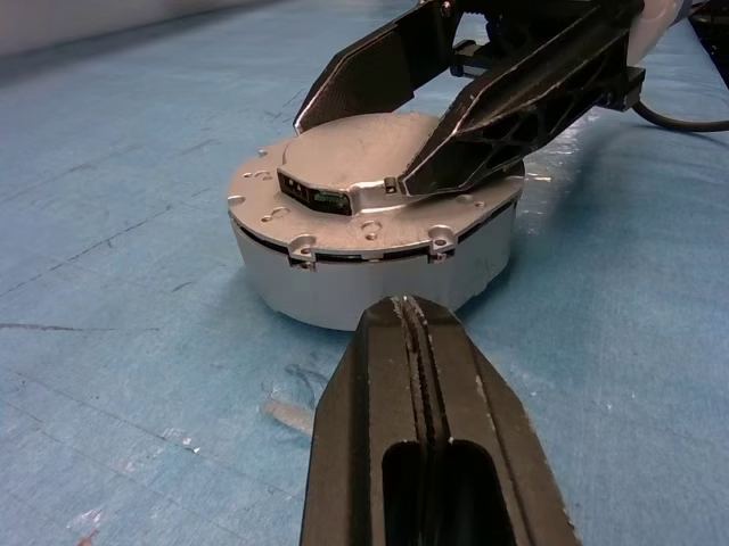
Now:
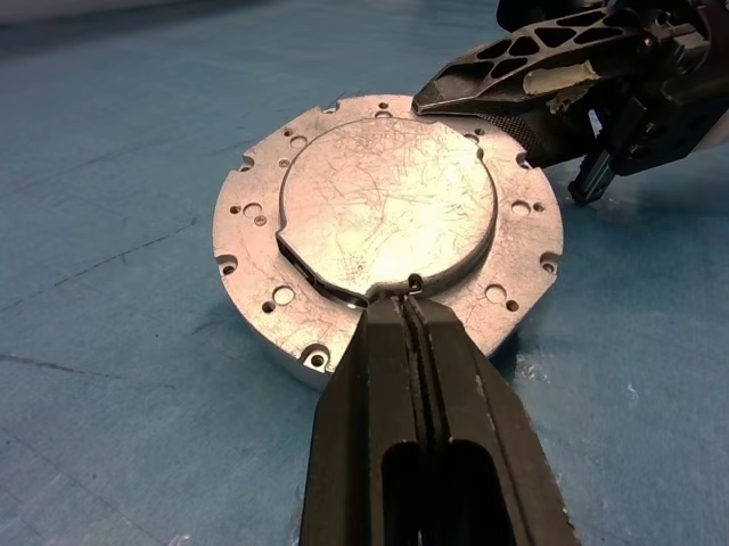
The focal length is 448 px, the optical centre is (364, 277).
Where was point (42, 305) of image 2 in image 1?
[41, 284]
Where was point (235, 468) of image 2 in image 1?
[212, 379]
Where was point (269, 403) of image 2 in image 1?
[239, 332]
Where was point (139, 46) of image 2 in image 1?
[108, 70]
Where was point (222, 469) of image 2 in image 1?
[202, 381]
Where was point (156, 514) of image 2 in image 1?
[150, 417]
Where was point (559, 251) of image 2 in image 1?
moved
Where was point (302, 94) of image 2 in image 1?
[261, 95]
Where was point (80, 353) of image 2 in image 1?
[77, 315]
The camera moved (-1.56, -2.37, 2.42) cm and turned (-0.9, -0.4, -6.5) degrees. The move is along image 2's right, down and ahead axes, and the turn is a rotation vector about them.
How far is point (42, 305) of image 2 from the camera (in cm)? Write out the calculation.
Match in image 1: (41, 284)
Lens distortion: small
Without the rotation = (41, 284) rotated by (0.9, 0.4, 6.5) degrees = (47, 241)
Shift in y = 241 - 305 = -64 px
Pixels from centre = 241 - 277 = -36 px
Depth = (focal length * move down - pixels from centre * move ahead) / shift = (448 * (-2.37) - (-36) * 2.42) / (-64) = (-1061.76 - (-87.12)) / (-64) = -974.64 / (-64) = 15.2 cm
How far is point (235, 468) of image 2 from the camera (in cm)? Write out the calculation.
Match in image 1: (212, 379)
Lens distortion: small
Without the rotation = (212, 379) rotated by (0.9, 0.4, 6.5) degrees = (206, 354)
Shift in y = 354 - 468 = -114 px
Pixels from centre = 354 - 277 = 77 px
Depth = (focal length * move down - pixels from centre * move ahead) / shift = (448 * (-2.37) - 77 * 2.42) / (-114) = (-1061.76 - 186.34) / (-114) = -1248.1 / (-114) = 10.9 cm
